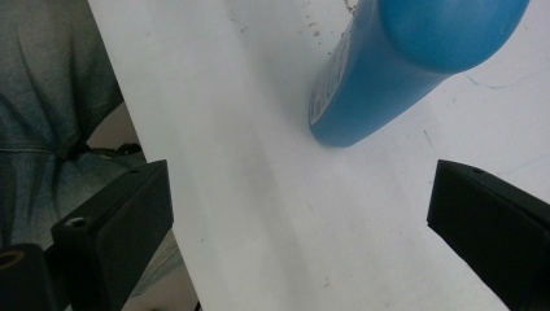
1. What's the distance from my viewpoint to the spot at (56, 166)?
The spot at (56, 166) appears at a camera distance of 36.4 centimetres.
2. How far does the spot at (340, 157) lie from the point of view of this shot?
The estimated depth of the spot at (340, 157) from the camera is 24.9 centimetres.
3. Camera-to-spot at (136, 214) range?
Measured from the camera, the spot at (136, 214) is 7.5 centimetres away.
4. does the spot at (349, 73) sit closer to the lens than the spot at (182, 97) does
yes
5. What distance separates the spot at (182, 97) from the spot at (135, 16)?
The distance separating the spot at (182, 97) and the spot at (135, 16) is roughly 9.1 centimetres.
